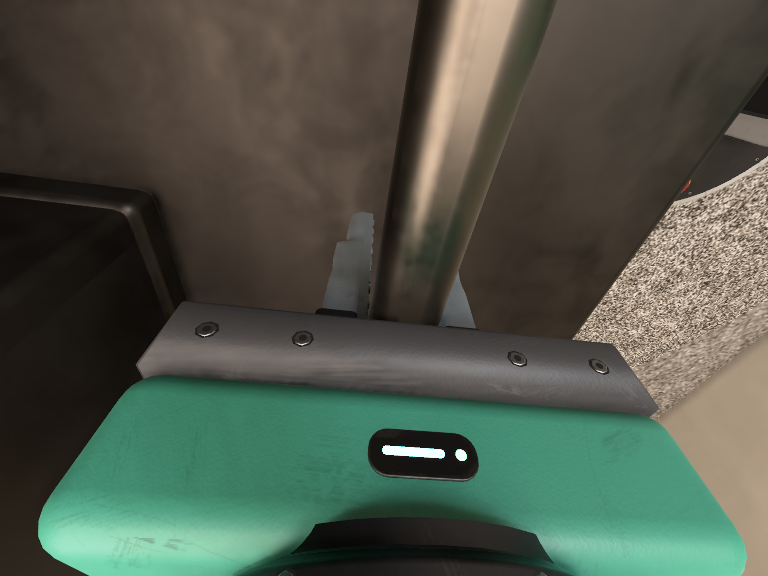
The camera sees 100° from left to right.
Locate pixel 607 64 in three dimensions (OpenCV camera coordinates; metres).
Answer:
(0.145, -0.145, 0.209)

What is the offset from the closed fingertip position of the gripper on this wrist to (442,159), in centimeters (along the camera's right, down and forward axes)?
(0.6, 0.5, -10.6)

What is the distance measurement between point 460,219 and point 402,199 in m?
0.012

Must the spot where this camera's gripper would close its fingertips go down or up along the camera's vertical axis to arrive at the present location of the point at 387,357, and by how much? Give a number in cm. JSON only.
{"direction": "down", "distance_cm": 4.3}

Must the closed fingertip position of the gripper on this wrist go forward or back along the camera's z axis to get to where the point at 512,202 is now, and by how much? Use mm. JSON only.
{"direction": "forward", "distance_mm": 105}

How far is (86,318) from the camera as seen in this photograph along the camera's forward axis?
0.203 meters

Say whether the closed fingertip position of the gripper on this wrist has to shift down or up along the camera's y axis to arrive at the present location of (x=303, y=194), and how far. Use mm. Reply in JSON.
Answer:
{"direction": "up", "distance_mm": 49}

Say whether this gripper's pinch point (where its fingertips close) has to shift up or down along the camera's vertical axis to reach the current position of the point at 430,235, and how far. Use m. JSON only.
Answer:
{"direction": "down", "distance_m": 0.017}

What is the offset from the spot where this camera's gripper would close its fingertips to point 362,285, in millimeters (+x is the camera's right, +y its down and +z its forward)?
(-11, 27, -51)

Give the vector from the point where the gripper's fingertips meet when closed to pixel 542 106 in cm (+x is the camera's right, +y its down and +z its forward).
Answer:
(10.6, -9.9, 6.1)

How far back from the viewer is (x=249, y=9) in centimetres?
19.1

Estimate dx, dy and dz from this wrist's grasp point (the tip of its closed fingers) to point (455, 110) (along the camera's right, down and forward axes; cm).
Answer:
(0.8, -0.1, -11.1)

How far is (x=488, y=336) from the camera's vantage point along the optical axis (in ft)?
0.266

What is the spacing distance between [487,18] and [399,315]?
0.192 feet

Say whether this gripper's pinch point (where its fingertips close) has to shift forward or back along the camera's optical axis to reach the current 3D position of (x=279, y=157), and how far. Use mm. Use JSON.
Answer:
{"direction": "forward", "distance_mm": 82}

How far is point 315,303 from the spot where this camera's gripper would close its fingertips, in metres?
0.194

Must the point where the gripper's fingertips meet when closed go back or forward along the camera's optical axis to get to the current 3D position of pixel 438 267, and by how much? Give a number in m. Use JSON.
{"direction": "back", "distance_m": 0.091}

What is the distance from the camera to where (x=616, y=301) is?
1375 millimetres

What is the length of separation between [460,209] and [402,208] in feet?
0.037

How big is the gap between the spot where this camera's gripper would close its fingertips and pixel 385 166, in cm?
10.9
